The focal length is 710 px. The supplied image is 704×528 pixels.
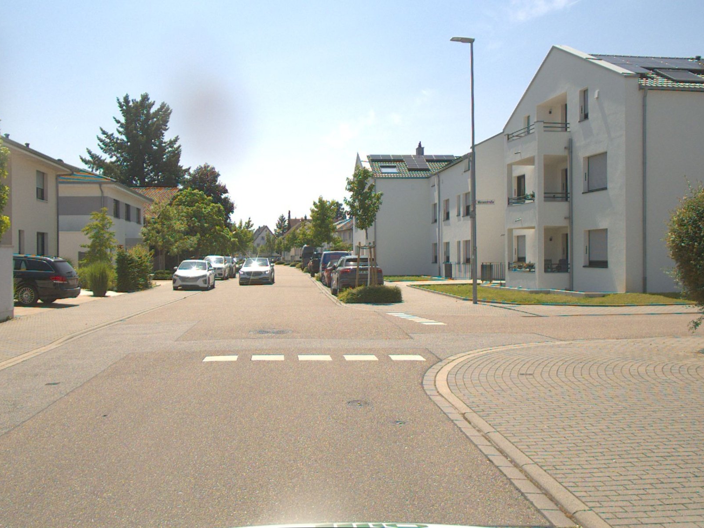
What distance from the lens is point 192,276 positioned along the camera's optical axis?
3530 cm

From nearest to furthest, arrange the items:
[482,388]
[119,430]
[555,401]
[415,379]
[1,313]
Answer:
[119,430]
[555,401]
[482,388]
[415,379]
[1,313]

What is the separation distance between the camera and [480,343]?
40.6ft

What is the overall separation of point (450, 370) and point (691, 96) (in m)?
21.9

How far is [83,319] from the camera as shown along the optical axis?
17.7 metres

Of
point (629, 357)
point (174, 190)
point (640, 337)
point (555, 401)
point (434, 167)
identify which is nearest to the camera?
point (555, 401)

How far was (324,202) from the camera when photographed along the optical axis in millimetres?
49365

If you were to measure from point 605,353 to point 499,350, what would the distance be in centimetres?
160

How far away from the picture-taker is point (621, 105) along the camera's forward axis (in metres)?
26.7

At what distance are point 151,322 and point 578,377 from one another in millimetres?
10896

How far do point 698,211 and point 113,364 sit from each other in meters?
9.07

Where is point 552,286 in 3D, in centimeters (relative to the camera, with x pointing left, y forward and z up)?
(-850, 3030, -90)

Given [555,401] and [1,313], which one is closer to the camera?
[555,401]

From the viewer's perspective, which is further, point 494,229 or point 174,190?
point 174,190

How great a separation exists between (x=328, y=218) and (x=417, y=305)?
27.5 metres

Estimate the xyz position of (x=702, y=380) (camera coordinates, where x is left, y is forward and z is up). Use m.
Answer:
(-4.17, 8.57, -1.32)

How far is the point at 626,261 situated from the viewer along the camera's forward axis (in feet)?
87.0

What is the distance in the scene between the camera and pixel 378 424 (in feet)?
21.9

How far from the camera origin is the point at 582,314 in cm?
1880

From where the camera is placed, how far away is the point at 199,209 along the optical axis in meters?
70.1

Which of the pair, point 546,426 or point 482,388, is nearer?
point 546,426

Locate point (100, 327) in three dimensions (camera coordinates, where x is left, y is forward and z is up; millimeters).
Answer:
(5723, 16049, -1367)

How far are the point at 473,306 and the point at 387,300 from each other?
3.70 m
